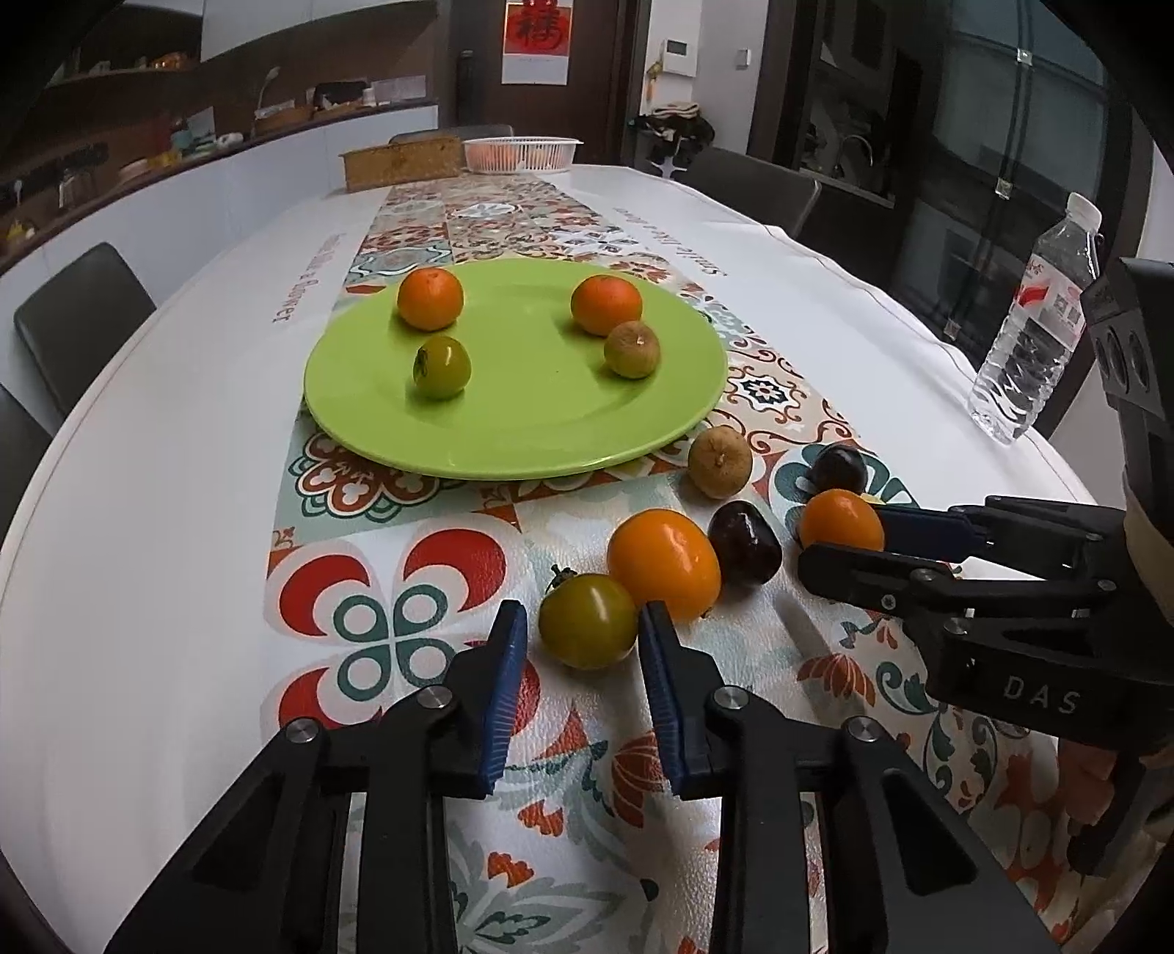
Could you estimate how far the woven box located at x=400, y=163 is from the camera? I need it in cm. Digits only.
68.7
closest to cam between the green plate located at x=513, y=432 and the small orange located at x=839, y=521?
small orange
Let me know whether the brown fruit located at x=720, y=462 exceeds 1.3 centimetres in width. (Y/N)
Y
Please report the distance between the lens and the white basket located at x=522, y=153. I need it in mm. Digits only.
740
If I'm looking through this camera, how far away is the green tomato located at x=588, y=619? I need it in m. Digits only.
0.113
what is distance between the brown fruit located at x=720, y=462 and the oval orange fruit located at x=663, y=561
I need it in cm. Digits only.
5.5
